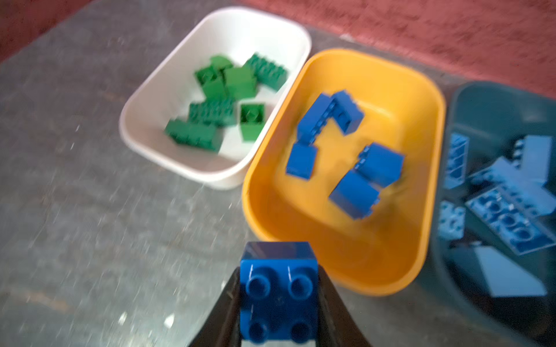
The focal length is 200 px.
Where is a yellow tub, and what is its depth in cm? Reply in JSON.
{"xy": [371, 252], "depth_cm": 21.3}
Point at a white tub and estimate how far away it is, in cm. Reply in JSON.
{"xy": [236, 31], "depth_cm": 30.8}
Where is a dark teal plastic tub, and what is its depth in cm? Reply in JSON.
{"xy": [497, 113], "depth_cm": 24.5}
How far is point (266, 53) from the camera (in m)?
0.319
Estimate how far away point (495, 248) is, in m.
0.214
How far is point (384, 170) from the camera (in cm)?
22.1
